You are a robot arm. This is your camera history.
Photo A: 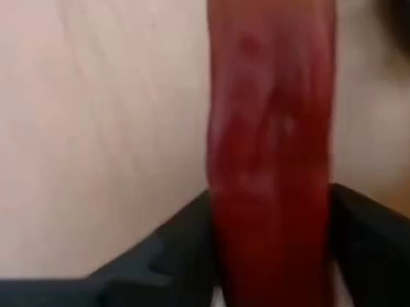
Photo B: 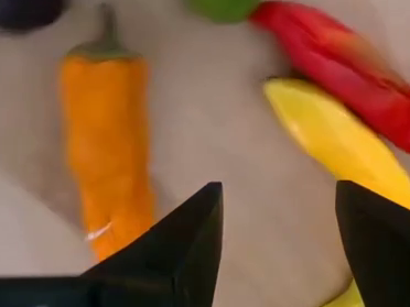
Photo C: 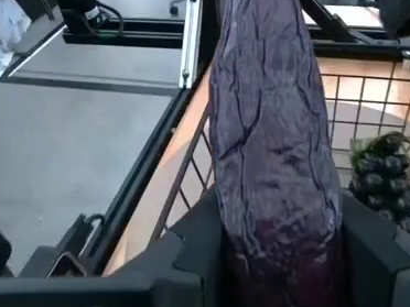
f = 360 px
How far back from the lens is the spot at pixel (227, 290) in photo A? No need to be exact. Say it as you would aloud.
nine centimetres
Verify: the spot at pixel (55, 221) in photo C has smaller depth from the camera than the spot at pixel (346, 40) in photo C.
no
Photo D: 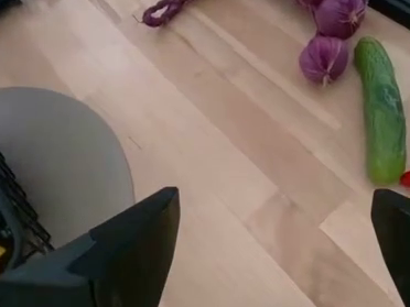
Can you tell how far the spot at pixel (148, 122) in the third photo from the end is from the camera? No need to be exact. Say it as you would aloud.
seventeen centimetres
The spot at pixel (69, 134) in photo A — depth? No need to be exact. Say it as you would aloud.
eleven centimetres
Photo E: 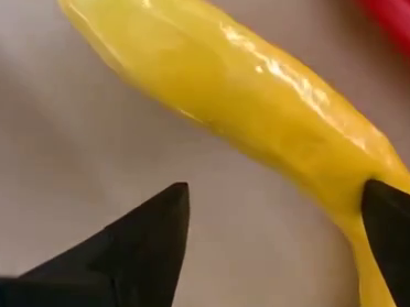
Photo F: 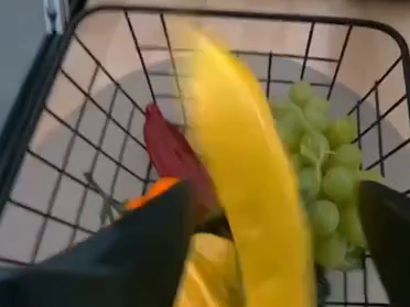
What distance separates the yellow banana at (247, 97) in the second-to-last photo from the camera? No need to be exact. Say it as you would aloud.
eleven centimetres
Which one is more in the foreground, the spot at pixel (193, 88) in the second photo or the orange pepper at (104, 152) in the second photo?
the orange pepper at (104, 152) in the second photo
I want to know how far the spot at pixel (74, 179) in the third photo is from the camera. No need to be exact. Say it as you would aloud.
one hundred sixty-five centimetres
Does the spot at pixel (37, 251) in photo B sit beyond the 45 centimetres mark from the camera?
no
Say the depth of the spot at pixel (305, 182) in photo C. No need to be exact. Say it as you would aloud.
eight centimetres
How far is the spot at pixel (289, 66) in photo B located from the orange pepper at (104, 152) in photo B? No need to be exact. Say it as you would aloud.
nine centimetres
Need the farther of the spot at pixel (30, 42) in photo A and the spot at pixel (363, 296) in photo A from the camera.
the spot at pixel (30, 42) in photo A
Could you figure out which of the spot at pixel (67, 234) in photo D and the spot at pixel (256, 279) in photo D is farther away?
the spot at pixel (67, 234) in photo D
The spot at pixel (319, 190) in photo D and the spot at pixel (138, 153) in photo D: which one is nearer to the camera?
the spot at pixel (319, 190) in photo D
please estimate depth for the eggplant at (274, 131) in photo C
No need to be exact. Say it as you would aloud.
eight centimetres
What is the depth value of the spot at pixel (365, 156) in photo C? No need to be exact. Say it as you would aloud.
thirty-two centimetres
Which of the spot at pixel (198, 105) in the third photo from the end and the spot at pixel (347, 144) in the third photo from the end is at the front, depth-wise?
the spot at pixel (347, 144) in the third photo from the end
